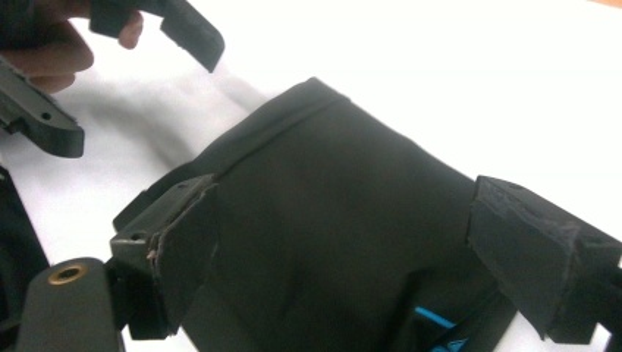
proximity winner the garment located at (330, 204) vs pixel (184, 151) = The garment located at (330, 204)
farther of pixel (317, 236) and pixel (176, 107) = Pixel (176, 107)
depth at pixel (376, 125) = 24 cm
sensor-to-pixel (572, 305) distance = 6 cm
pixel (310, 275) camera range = 18 cm
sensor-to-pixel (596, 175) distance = 20 cm
